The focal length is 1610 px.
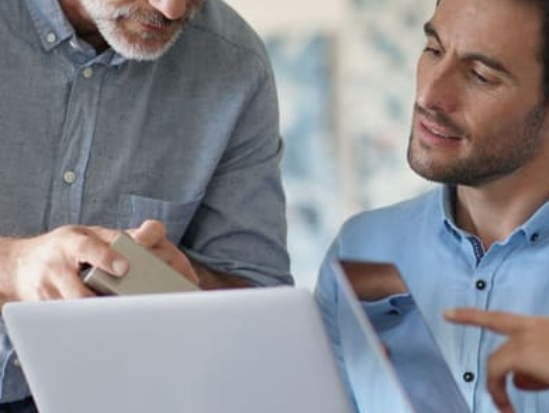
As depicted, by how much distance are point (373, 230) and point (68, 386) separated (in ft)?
2.66

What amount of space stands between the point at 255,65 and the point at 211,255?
10.8 inches

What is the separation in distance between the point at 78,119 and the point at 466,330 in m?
0.59

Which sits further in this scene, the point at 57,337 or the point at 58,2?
the point at 58,2

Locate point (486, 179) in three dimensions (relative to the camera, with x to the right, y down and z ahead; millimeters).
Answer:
(294, -37, 2214)

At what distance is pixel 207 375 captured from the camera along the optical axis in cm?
150

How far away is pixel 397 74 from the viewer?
638 centimetres

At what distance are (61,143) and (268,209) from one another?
0.30m

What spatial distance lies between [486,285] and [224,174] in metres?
0.39

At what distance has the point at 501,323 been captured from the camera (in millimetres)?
1365

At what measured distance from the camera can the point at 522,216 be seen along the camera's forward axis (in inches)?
88.0

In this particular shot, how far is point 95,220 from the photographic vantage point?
7.02 ft

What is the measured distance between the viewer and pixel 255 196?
2.23 m

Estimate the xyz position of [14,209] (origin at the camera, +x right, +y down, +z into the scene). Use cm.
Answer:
(-33, 0, 210)

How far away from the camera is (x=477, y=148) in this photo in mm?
2194

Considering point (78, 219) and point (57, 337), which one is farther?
point (78, 219)

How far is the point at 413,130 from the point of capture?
88.1 inches

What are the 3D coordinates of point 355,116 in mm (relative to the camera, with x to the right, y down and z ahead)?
(325, -362, 6441)

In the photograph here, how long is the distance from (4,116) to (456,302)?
0.65 metres

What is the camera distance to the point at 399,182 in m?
6.38

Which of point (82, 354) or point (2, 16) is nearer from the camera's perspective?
point (82, 354)
